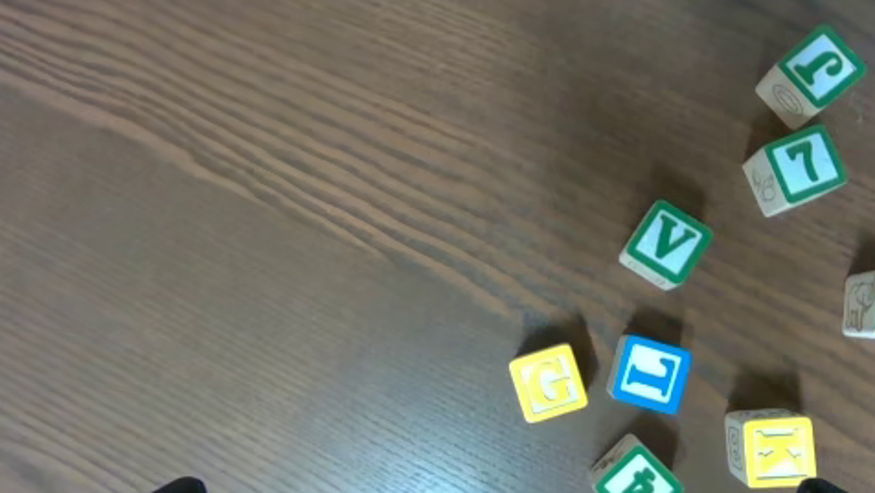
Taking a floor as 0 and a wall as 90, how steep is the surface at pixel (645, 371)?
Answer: ~2 degrees.
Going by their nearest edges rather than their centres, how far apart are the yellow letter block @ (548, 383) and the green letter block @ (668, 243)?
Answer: ~48mm.
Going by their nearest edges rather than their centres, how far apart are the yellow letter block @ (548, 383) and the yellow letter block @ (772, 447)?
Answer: ~67mm.
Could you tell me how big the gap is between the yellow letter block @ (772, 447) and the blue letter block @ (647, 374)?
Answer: ~26mm.
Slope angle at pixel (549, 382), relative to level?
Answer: ~2 degrees.
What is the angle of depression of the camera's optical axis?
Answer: ~76 degrees.
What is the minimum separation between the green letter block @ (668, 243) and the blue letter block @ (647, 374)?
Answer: ~25mm.
